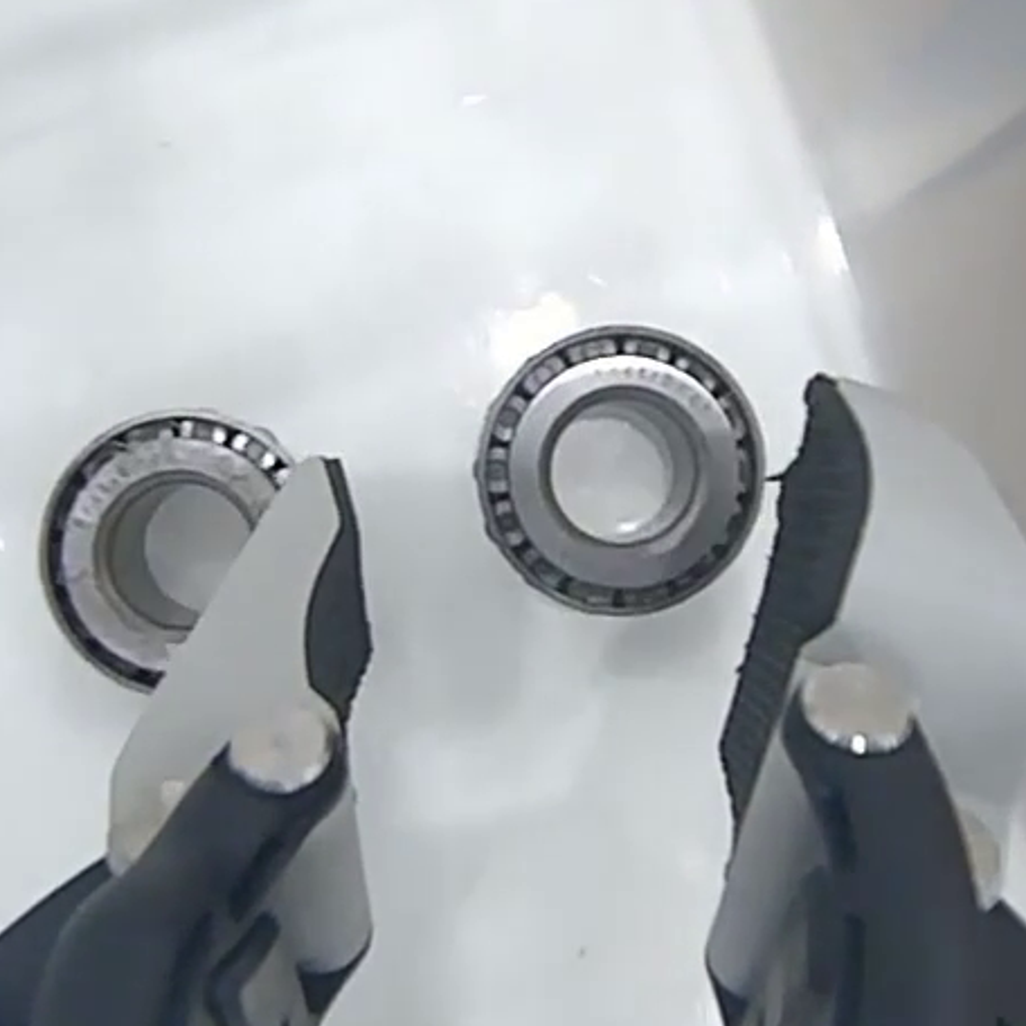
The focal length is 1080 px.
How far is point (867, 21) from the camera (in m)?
0.137
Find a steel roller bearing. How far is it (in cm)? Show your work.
Pixel: (617, 466)
Endpoints: (617, 327), (617, 615)
Apparent span = 615 - 327 = 288 px
Real span ≈ 3.9 cm
Depth = focal length × real span / apparent span = 1080 × 3.9 / 288 = 14.6 cm
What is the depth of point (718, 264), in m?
0.157
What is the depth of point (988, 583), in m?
0.094
